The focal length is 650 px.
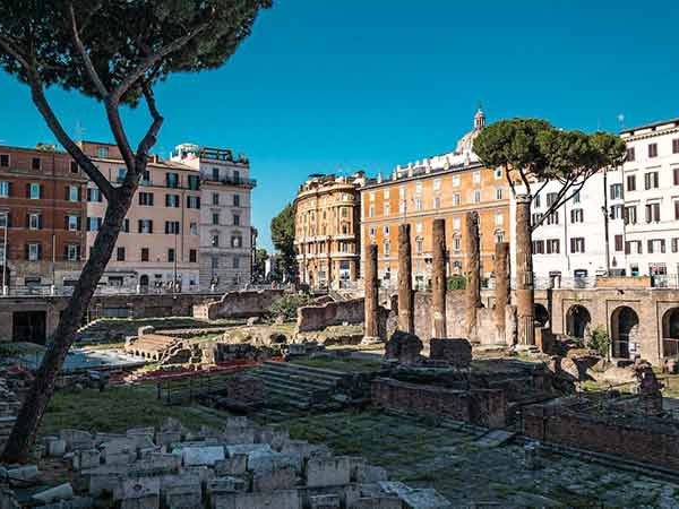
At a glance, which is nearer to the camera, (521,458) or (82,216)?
(521,458)

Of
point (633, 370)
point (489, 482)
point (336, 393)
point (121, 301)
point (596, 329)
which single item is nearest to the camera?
point (489, 482)

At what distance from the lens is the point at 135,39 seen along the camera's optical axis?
13.0 m

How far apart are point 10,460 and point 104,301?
3557 centimetres

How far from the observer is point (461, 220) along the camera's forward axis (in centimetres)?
5779

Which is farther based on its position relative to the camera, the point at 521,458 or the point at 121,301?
the point at 121,301

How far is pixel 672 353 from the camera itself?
3475 cm

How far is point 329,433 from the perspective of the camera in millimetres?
14576

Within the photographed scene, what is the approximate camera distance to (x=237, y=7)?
41.3 feet

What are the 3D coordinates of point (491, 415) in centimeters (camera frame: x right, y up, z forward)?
(353, -375, 1513)

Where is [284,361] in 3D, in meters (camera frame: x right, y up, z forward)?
(-2.07, -4.02, 24.34)

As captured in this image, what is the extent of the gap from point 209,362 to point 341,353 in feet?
18.7

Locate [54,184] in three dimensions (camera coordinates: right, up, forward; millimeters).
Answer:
(-21426, 5237, 48443)

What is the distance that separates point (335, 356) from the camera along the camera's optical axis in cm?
2511

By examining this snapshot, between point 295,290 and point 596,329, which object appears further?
point 295,290

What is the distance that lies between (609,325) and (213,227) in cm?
3395

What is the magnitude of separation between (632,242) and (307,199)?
39868 millimetres

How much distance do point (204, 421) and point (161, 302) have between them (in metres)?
31.7

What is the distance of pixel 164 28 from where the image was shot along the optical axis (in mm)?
12956

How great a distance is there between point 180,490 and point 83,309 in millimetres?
4300

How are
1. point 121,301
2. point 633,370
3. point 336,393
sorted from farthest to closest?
1. point 121,301
2. point 633,370
3. point 336,393

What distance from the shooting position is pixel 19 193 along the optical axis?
4694 centimetres

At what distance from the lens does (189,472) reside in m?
8.66
